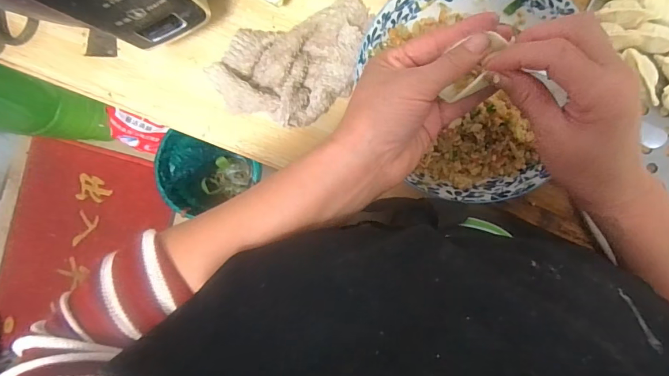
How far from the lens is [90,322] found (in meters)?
0.249

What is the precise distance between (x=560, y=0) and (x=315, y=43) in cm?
22.4

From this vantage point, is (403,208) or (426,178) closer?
(403,208)

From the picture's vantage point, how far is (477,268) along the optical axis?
0.209m

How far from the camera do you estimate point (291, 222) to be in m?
0.259

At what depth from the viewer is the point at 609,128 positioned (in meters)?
0.226

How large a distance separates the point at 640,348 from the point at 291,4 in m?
0.409

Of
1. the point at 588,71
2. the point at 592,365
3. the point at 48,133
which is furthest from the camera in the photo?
the point at 48,133

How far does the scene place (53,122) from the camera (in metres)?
1.155

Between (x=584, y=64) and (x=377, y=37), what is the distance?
0.613 ft

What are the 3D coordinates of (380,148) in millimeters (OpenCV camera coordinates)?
(28, -24, 250)

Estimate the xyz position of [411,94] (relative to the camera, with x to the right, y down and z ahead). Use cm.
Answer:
(4.8, -5.8, 25.0)

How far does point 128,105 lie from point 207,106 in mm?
91

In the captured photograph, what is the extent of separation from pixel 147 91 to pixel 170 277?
282 millimetres

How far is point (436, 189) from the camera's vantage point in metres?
0.355

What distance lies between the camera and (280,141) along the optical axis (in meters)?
0.445

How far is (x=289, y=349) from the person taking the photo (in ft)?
0.587

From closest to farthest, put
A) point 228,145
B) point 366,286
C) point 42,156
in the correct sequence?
point 366,286 < point 228,145 < point 42,156

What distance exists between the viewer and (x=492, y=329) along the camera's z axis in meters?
0.172

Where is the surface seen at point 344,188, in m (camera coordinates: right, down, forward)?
(0.007, 0.000, 0.257)

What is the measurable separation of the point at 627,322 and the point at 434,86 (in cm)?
16.4

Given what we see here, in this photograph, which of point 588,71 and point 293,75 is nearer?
point 588,71

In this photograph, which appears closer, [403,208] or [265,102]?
[403,208]
